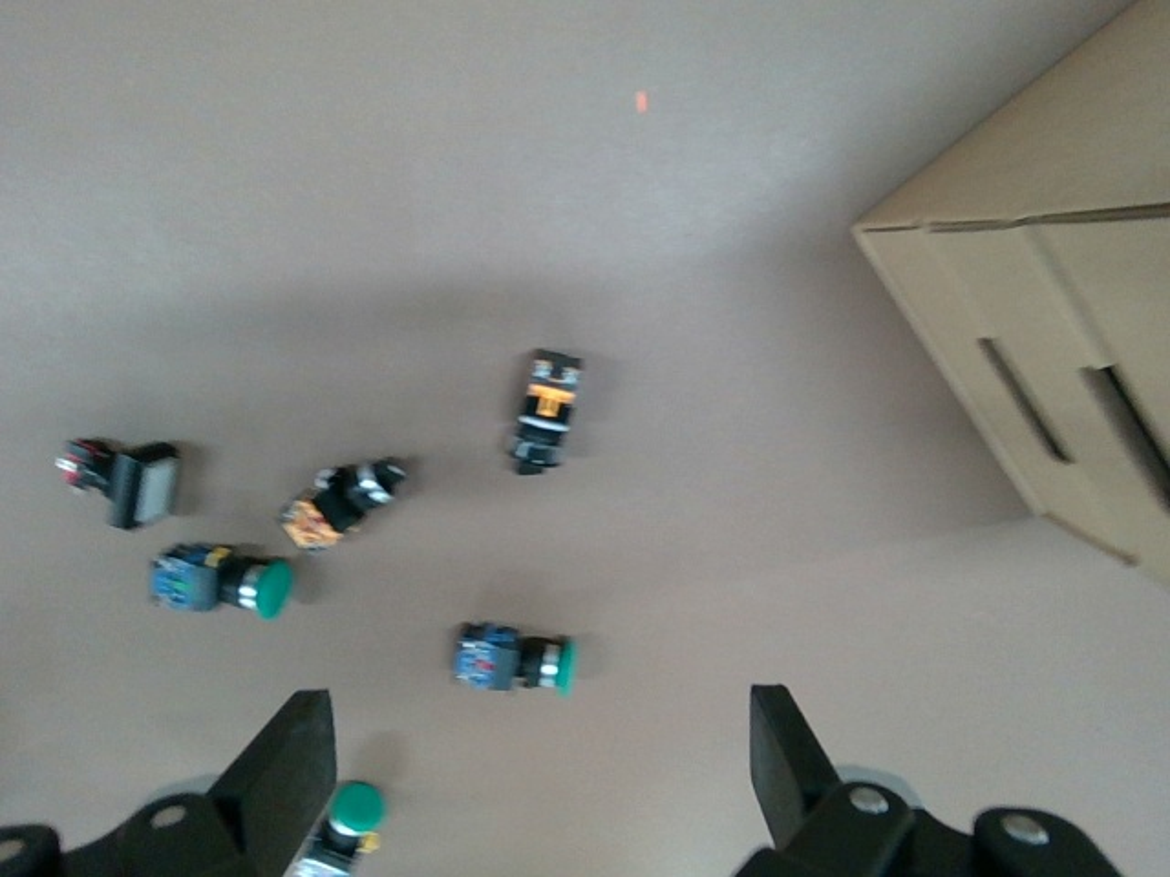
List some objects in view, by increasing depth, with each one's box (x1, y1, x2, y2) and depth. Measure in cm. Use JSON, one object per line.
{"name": "light wooden cabinet", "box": [854, 0, 1170, 583], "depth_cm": 27.7}
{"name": "small black robot", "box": [510, 349, 583, 475], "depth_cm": 41.7}
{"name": "small black robot", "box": [57, 438, 179, 530], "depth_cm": 42.4}
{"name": "small black robot", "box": [280, 459, 406, 552], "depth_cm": 43.7}
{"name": "small black robot", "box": [150, 543, 292, 621], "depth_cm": 44.2}
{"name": "small black robot", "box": [453, 623, 576, 696], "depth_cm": 46.9}

